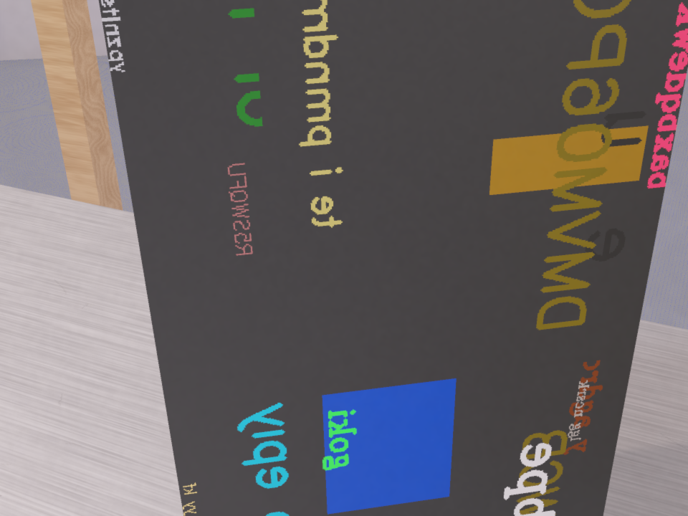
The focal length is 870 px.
Tell me how far into the scene the point at 15,238 sits, measured from the camera. Measure in centimetres. Just the number.
Answer:
41.0
Tell me how far into the scene the point at 400,114 sits, measured from the camera. Measure in centimetres. Just the number.
Answer:
13.7
Tell me how far into the scene the point at 441,360 sits, measured from the camera. Measure in centimetres. Just the number.
Answer:
16.4
Tell me how far into the scene the point at 548,135 sits, measured from the camera. Measure in centimetres. Just the number.
Answer:
14.4
Tell me how far into the scene the point at 433,182 sits, measured from the camera. Measure in centimetres. Just the number.
Answer:
14.4
Tell me how far into the scene the point at 274,162 sits, measured from the camera. Measure in centimetres. Just the number.
Answer:
13.8
